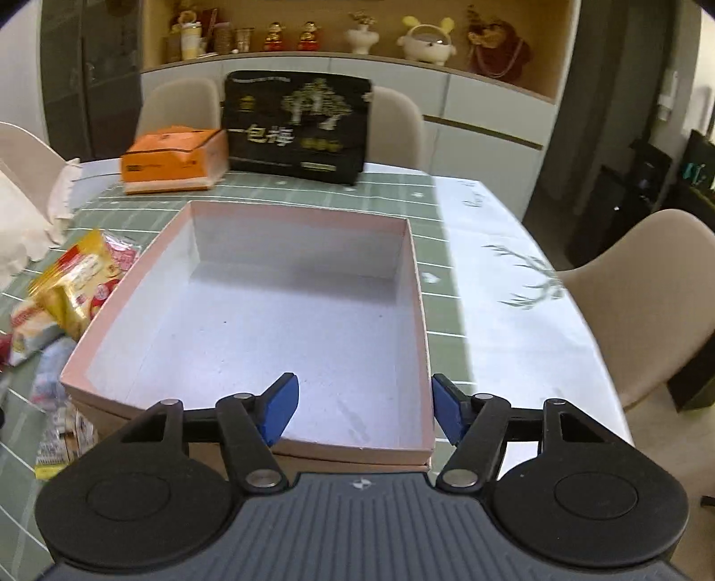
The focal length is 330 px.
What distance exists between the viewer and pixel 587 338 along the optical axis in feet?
0.884

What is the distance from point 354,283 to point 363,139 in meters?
0.261

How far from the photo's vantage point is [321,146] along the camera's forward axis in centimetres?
44.6

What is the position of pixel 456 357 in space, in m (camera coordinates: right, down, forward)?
(0.078, 0.051, 0.254)

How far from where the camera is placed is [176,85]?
0.858 metres

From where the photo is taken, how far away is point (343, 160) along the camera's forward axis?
0.453 metres

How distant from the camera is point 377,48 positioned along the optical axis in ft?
3.547

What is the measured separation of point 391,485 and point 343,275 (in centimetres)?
25.5

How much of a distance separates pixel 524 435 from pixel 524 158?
1.343 m

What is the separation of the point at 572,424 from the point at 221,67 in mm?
1411

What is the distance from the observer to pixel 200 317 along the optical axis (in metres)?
0.243

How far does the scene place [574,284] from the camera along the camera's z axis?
26.06 inches

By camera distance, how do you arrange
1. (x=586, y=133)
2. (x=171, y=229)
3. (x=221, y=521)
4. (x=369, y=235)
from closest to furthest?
(x=221, y=521)
(x=171, y=229)
(x=369, y=235)
(x=586, y=133)

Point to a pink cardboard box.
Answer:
(415, 285)

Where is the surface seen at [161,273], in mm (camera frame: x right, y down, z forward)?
(-150, -16, 207)

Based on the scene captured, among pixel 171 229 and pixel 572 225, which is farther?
pixel 572 225

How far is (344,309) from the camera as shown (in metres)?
0.268

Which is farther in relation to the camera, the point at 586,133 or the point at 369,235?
the point at 586,133
